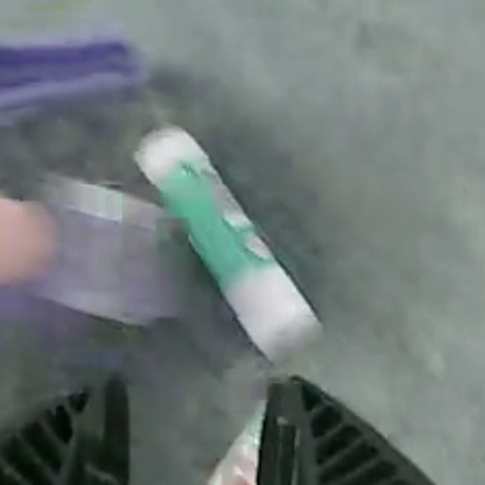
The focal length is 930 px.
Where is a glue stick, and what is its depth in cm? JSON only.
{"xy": [229, 241], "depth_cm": 29.9}
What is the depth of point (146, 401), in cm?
29.8
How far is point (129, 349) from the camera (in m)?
0.308
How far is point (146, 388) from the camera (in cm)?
30.0
